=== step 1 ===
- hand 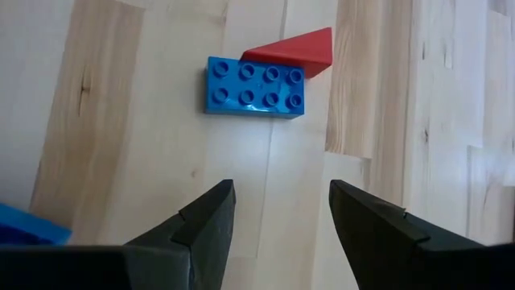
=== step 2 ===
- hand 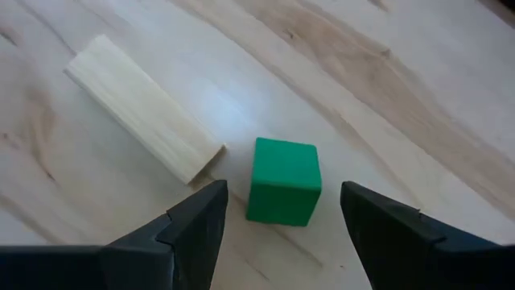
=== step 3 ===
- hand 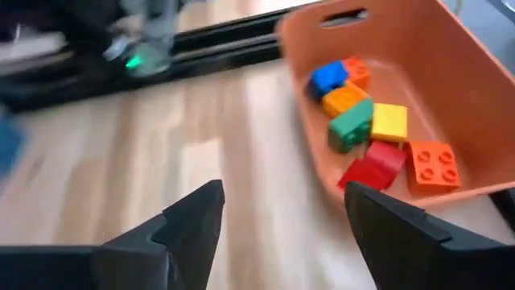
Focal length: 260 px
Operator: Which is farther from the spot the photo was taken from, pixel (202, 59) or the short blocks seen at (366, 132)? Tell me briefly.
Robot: Pixel (202, 59), by depth.
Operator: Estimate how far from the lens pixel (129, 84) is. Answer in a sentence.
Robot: Pixel (129, 84) sits about 13.6 in away.
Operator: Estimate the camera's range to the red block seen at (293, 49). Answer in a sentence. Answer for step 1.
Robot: It's 6.6 in away.
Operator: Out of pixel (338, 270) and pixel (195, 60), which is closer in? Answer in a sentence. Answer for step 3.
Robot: That's pixel (338, 270).
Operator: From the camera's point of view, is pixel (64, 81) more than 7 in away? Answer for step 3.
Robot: yes
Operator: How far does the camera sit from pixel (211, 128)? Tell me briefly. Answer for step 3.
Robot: 11.6 in.
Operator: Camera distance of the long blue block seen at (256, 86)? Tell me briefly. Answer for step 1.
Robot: Approximately 6.6 in.
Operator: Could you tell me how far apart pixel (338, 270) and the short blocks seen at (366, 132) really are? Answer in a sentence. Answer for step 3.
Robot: My estimate is 4.7 in.
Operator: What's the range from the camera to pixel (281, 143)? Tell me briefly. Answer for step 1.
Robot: 7.5 in or so.
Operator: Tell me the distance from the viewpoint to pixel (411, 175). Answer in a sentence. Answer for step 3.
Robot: It's about 8.5 in away.
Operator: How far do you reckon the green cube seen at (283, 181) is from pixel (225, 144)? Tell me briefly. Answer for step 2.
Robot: Around 1.6 in, point to point.
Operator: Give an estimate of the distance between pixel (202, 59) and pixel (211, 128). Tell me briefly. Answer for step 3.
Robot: roughly 3.9 in
